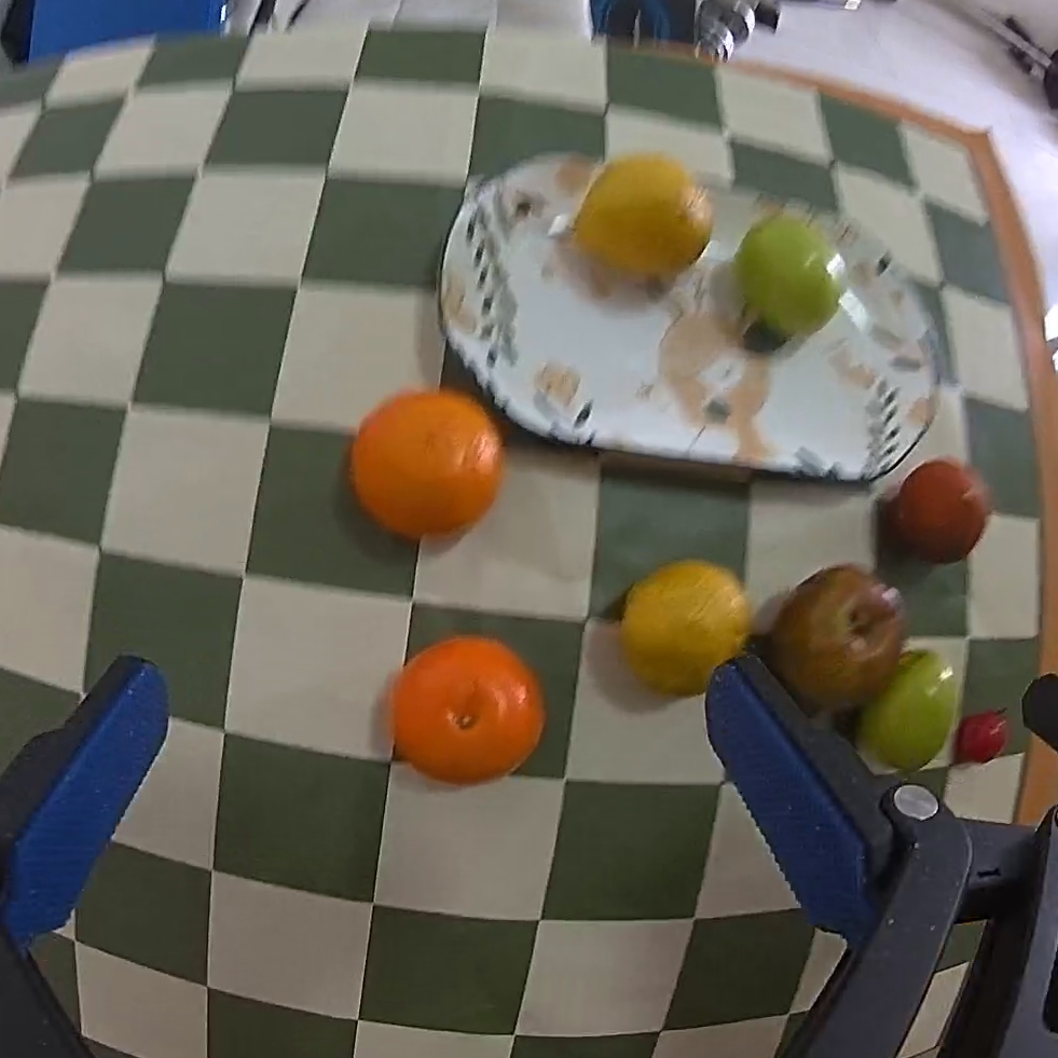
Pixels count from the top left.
- Distance, the yellow fruit at (687,613) to the patterned oval plate at (586,355)?
- ~13.0 cm.
- Which is the more faraway one, the orange at (466,705) or the patterned oval plate?
- The patterned oval plate.
- The orange at (466,705) — how wide is it in reality?
- ~5.9 cm.
